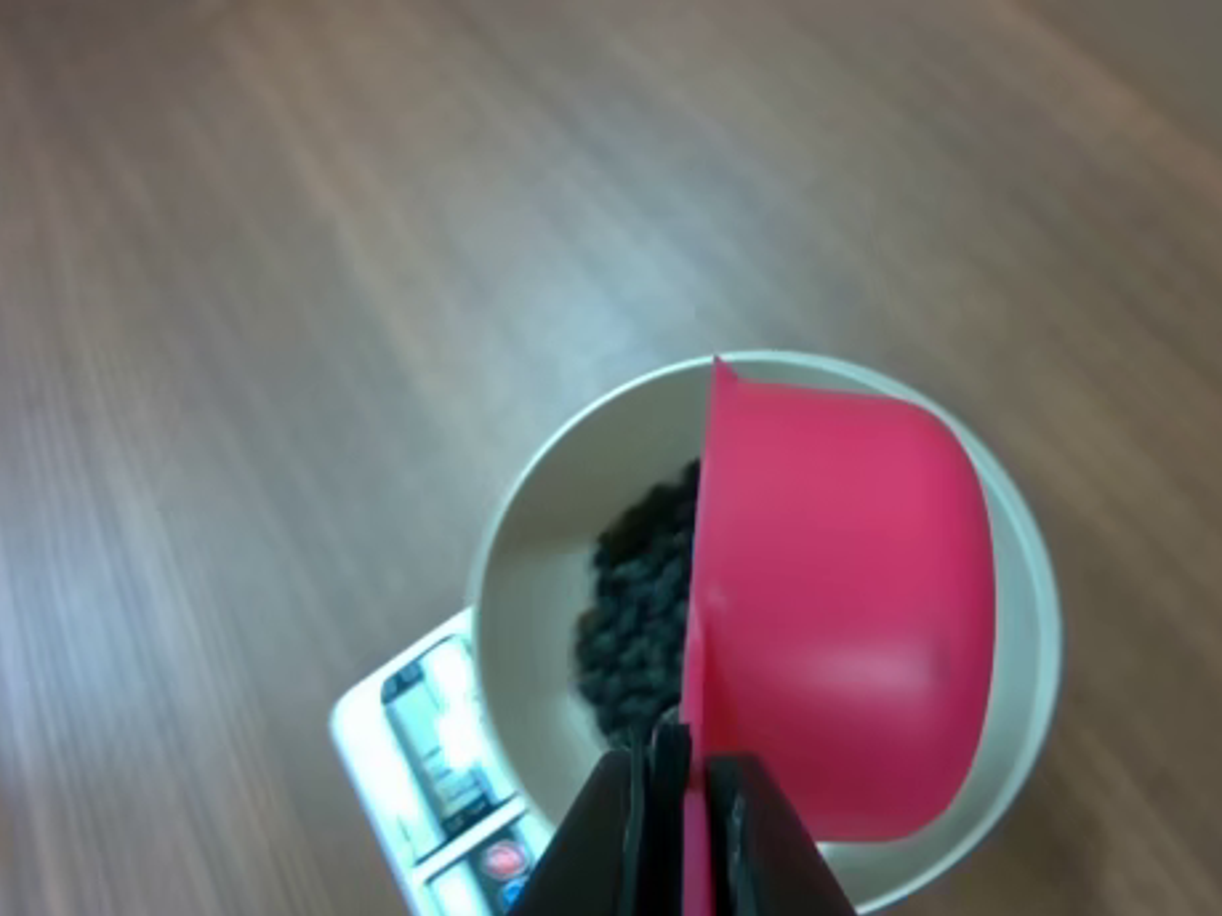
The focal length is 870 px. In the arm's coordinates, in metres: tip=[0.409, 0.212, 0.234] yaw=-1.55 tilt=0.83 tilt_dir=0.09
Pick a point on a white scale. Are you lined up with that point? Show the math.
White scale: pixel (461, 834)
Spot straight below the gripper: (683, 794)
Error right in the image ≈ -0.100 m
Error up in the image ≈ -0.004 m
Image right, in the arm's axes = (cos(yaw), sin(yaw)) = (cos(-1.55), sin(-1.55)) = (0.021, -1.000)
Image up, in the arm's axes = (-sin(yaw), cos(yaw)) = (1.000, 0.021)
Move = error right × image right + error up × image up = -0.100 × (0.021, -1.000) + (-0.004) × (1.000, 0.021) = (-0.006, 0.100) m
Goal = tip + move = (0.409, 0.212) + (-0.006, 0.100) = (0.403, 0.312) m
Distance to move = √((-0.006)² + 0.100²) = 0.100 m
Lined up (within 0.02 m)? 0.100 ≥ 0.02, so no
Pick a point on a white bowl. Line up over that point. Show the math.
White bowl: pixel (626, 440)
Spot straight below the gripper: (683, 794)
Error right in the image ≈ -0.033 m
Error up in the image ≈ 0.121 m
Image right, in the arm's axes = (cos(yaw), sin(yaw)) = (cos(-1.55), sin(-1.55)) = (0.021, -1.000)
Image up, in the arm's axes = (-sin(yaw), cos(yaw)) = (1.000, 0.021)
Move = error right × image right + error up × image up = -0.033 × (0.021, -1.000) + 0.121 × (1.000, 0.021) = (0.120, 0.036) m
Goal = tip + move = (0.409, 0.212) + (0.120, 0.036) = (0.529, 0.248) m
Distance to move = √(0.120² + 0.036²) = 0.125 m
Lined up already (within 0.02 m)? 0.125 ≥ 0.02, so no
